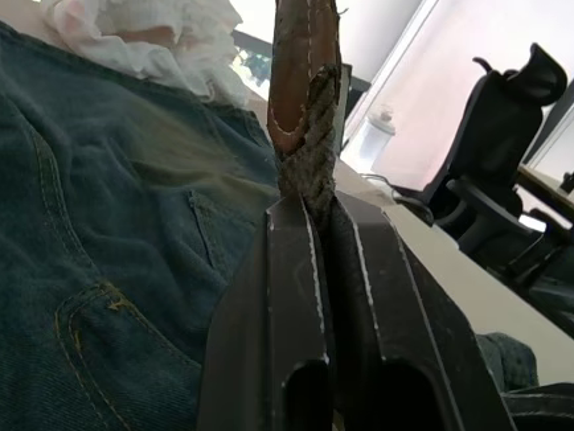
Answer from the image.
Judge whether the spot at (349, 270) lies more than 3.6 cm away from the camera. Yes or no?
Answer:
Yes.
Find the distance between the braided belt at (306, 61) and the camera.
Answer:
9.9 cm.
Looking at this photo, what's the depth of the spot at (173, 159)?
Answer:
38.7 cm.
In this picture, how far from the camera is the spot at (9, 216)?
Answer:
23.3 cm.
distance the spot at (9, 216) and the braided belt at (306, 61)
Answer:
18.8 cm.
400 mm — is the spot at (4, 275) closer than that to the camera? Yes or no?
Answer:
Yes.
